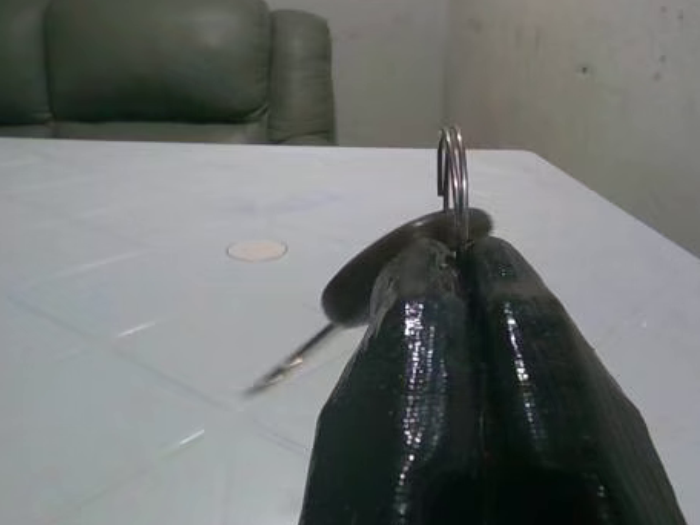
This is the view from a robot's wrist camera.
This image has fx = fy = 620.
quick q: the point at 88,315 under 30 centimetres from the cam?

no

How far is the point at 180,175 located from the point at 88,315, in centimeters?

Approximately 40.2 centimetres.

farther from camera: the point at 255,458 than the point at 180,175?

no

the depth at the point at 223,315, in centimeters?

It's roughly 43.4 centimetres from the lens.

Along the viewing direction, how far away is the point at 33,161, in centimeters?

Looks like 85.8 centimetres.

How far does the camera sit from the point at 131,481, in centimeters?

Roughly 29.2 centimetres from the viewpoint.

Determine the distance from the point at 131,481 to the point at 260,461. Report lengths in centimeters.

Just about 5.7 centimetres.

